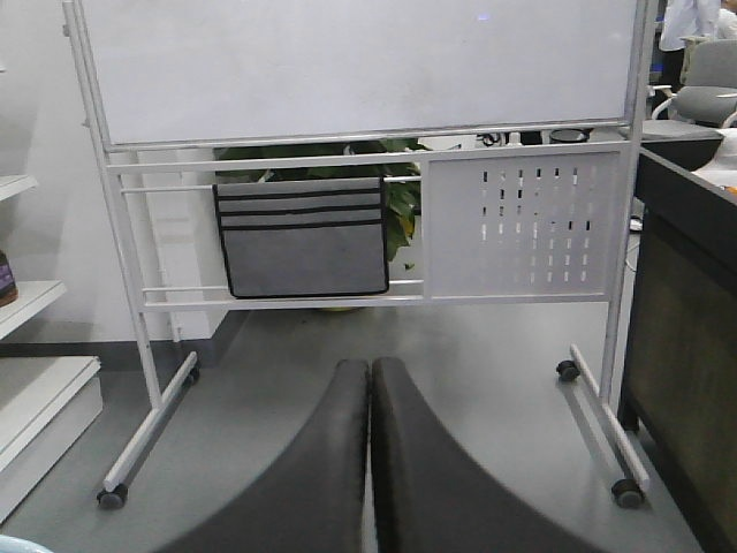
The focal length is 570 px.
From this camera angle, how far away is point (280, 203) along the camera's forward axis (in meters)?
1.332

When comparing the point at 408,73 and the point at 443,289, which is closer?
the point at 408,73

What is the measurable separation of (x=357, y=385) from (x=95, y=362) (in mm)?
1820

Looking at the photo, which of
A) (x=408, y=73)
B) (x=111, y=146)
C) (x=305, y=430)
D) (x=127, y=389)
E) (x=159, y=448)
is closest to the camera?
(x=305, y=430)

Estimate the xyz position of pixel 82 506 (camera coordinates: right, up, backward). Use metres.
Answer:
(-0.682, -0.592, -1.394)

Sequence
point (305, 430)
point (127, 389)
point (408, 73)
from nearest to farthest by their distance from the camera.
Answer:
point (305, 430), point (408, 73), point (127, 389)

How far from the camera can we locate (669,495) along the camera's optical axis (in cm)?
129.0

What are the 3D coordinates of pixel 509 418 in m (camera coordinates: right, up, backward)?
(0.402, -0.438, -1.591)

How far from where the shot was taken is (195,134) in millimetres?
1298

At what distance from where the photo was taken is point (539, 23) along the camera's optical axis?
3.813ft

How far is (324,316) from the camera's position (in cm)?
227.1

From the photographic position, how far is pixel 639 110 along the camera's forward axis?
46.77 inches

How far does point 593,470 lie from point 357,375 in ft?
4.838

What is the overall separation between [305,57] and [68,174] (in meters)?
0.934

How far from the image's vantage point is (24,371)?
5.456 ft

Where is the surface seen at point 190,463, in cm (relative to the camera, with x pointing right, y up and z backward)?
(-45.8, -53.2, -151.2)

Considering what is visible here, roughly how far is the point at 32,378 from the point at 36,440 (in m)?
0.223

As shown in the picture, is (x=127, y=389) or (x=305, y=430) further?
(x=127, y=389)

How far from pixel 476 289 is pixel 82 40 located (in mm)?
1047

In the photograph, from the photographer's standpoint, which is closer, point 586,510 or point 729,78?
point 586,510

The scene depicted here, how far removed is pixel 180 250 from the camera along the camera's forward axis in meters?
1.787

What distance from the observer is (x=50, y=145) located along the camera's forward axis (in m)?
1.695

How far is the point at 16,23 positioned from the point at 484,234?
1386 mm
